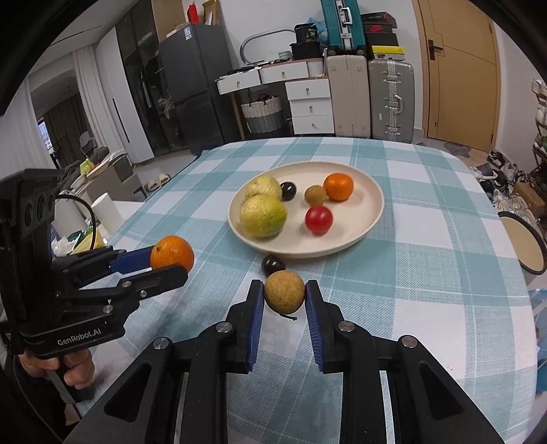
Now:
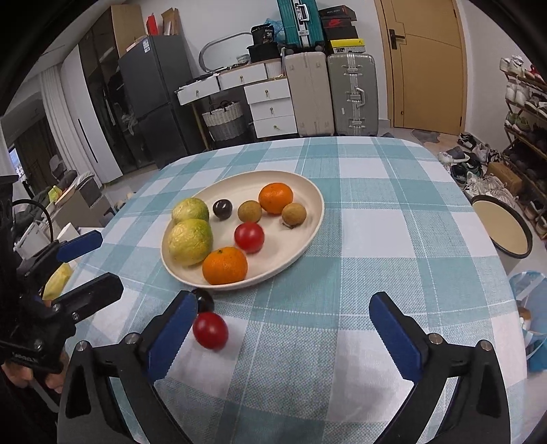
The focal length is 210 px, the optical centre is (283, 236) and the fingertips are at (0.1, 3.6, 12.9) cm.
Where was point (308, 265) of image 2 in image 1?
[368, 245]
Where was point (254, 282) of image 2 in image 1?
[324, 253]
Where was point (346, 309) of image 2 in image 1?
[401, 283]
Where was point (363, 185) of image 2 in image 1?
[409, 186]
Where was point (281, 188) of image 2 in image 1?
[344, 178]
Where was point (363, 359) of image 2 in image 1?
[418, 324]
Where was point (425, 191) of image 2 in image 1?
[460, 197]
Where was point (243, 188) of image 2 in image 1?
[304, 174]
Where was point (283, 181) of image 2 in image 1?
[345, 173]
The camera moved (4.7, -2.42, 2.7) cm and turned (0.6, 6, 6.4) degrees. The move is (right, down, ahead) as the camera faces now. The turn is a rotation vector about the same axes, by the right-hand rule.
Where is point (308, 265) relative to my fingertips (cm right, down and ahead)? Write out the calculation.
In image 1: (368, 245)
Lens distortion: too large to triangulate
Depth ≈ 19.5 cm
Right of the camera = (x − centre x) × depth ÷ focal length = (308 − 283) × 19.5 ÷ 210 = 2.3 cm
Down from the camera = (y − centre y) × depth ÷ focal length = (265 − 236) × 19.5 ÷ 210 = 2.7 cm
Offset = (right, down, depth) − fingertips = (2.3, 2.7, 19.5) − (0.1, 3.6, 12.9) = (2.2, -0.9, 6.6) cm
Is that point where the fingertips would close? no
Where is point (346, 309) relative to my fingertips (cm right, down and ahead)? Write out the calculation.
In image 1: (401, 283)
Lens distortion: large, but it has little effect on this depth
Corrected for the turn = (401, 283) rotated by (-0.6, -6, -6.4) degrees = (378, 271)
Shift in y = 271 − 309 = -38 px
Pixels from centre = 271 − 236 = 35 px
Depth = (focal length × move down − pixels from centre × move ahead) ÷ shift = (210 × (-2.42) − 35 × 2.7) ÷ (-38) = (-508.2 − 94.5) ÷ (-38) = -602.7 ÷ (-38) = 15.9 cm
Right of the camera ≈ 5.1 cm
Down from the camera ≈ 6.0 cm
Offset = (right, down, depth) − fingertips = (5.1, 6.0, 15.9) − (0.1, 3.6, 12.9) = (5.0, 2.4, 3.0) cm
Is that point where the fingertips would close? no
